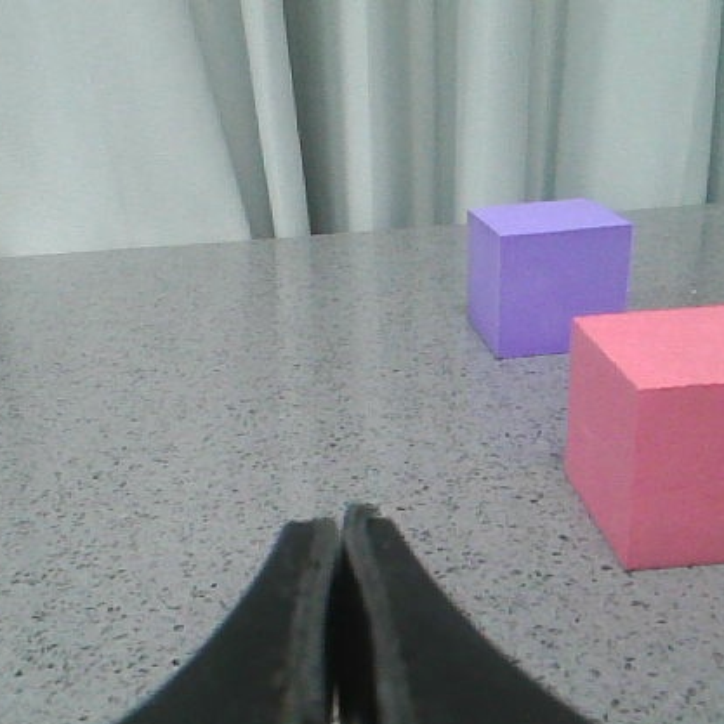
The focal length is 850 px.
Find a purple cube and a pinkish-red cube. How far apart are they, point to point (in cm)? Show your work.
Purple cube: at (549, 261), depth ≈ 38.4 cm
Pinkish-red cube: at (710, 417), depth ≈ 23.1 cm
Difference in the image plane ≈ 6.3 cm
Depth difference = 38.4 − 23.1 = 15.3 cm
Distance = √(difference in the image plane² + depth difference²) = √(6.3² + 15.3²) = 16.5 cm
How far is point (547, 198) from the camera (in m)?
0.683
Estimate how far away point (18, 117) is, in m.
0.597
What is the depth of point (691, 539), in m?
0.246
